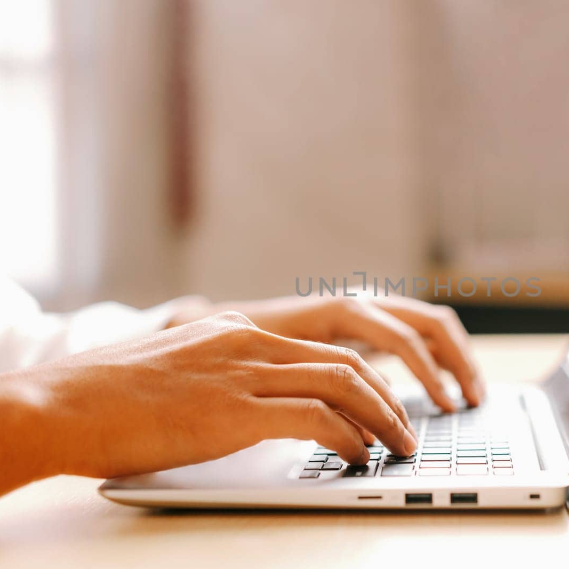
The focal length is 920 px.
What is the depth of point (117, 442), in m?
0.398
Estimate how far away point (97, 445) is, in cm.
39.7
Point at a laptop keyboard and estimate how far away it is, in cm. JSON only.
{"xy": [432, 452], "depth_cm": 44.2}
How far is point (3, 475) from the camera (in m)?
0.391
